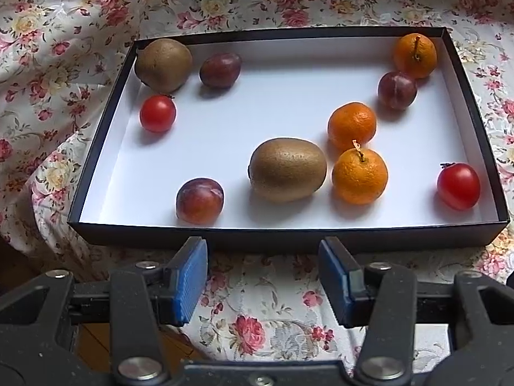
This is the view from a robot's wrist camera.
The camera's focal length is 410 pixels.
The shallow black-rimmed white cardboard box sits 40.0 cm from the camera.
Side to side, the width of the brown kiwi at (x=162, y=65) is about 5.2 cm.
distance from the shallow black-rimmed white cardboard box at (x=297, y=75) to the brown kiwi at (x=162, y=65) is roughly 13.1 cm
